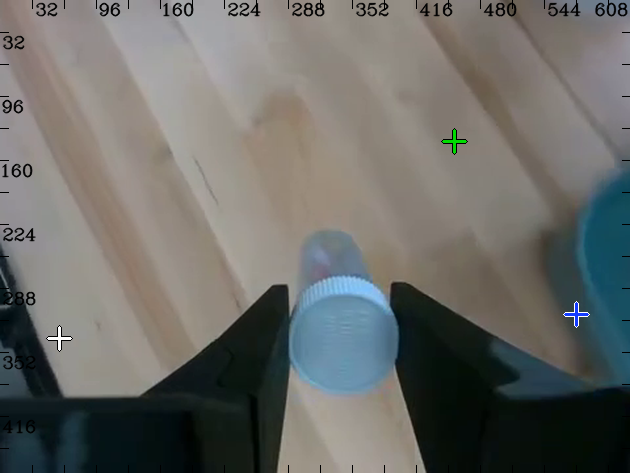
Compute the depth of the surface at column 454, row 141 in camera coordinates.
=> About 249 mm.
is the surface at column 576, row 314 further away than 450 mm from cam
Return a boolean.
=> False
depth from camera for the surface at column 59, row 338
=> About 284 mm.
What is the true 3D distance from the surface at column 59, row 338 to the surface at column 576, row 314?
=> About 316 mm.
